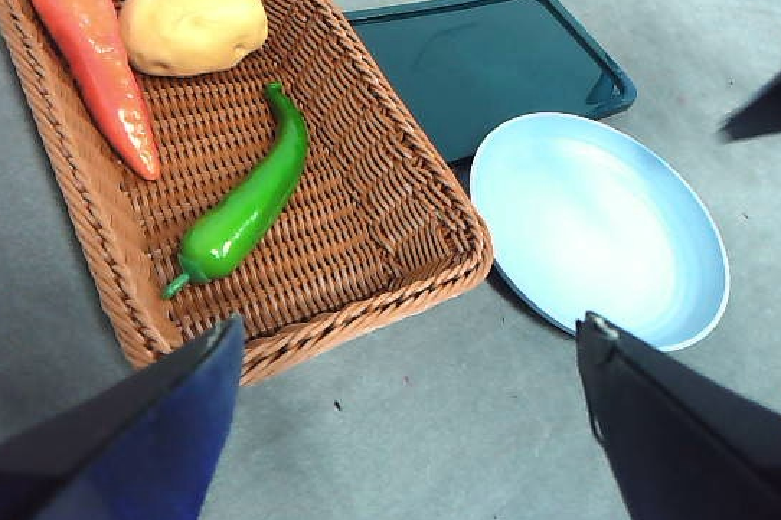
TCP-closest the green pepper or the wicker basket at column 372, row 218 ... the green pepper
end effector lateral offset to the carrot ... 178mm to the left
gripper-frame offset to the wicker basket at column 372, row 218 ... 26mm to the left, 81mm down and 268mm forward
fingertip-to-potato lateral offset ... 131mm to the left
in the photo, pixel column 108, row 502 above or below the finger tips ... below
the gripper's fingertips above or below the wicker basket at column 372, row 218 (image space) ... below
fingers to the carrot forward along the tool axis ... 254mm
